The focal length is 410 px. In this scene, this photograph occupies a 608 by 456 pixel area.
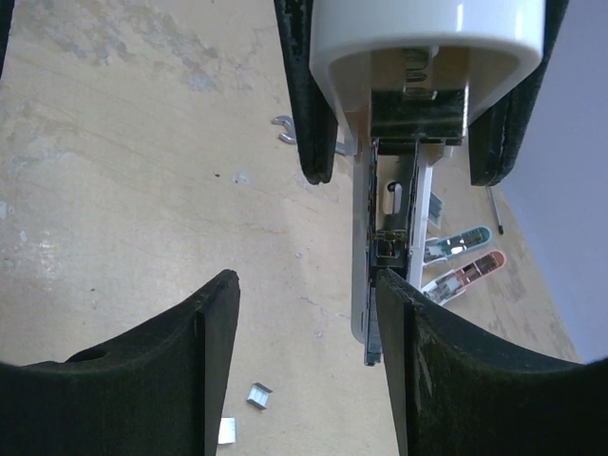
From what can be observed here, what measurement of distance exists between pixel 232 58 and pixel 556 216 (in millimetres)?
559

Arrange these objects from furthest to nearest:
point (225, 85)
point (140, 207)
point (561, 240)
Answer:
1. point (561, 240)
2. point (225, 85)
3. point (140, 207)

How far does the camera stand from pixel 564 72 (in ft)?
2.235

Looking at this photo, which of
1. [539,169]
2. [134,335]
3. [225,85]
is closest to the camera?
[134,335]

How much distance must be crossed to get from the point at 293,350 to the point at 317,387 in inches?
1.33

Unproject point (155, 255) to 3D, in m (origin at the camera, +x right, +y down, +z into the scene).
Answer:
(-0.104, 0.019, 0.290)

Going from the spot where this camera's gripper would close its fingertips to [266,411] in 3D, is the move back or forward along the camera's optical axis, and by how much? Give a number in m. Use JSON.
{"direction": "forward", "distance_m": 0.131}

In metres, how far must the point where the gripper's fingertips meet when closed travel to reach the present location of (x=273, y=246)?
0.207

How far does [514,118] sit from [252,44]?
18.19 inches

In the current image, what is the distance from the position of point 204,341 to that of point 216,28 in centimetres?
44.0

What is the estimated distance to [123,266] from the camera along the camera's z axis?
0.273 meters

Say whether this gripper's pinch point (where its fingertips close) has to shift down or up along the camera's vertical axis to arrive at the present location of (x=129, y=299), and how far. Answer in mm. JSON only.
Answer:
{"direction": "down", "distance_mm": 28}

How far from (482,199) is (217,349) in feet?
2.026

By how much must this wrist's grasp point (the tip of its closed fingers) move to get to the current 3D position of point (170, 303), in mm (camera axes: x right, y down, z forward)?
(-91, 33, 129)

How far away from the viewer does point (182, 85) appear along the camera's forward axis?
38.3 centimetres

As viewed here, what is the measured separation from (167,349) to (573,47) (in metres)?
0.829

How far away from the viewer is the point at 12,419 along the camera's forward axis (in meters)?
0.041

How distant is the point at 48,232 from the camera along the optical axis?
257mm

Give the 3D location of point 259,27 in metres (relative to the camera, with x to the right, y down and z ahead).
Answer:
(-0.054, -0.245, 0.506)

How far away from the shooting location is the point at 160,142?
338 millimetres

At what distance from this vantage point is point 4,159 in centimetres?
26.2

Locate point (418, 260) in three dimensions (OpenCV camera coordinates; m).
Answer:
(0.041, 0.012, 0.148)

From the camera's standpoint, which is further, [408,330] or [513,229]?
[513,229]

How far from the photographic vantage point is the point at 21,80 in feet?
0.966

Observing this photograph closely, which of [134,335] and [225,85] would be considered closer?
[134,335]

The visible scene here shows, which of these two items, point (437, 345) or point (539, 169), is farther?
point (539, 169)

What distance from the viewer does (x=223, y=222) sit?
0.336m
